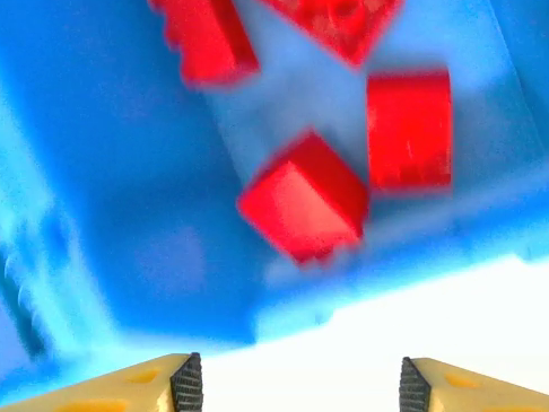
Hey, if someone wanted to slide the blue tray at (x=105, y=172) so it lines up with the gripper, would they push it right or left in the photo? Right
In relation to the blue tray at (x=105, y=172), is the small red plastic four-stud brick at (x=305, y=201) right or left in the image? Right
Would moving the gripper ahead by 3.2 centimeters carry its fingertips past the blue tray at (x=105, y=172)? Nope
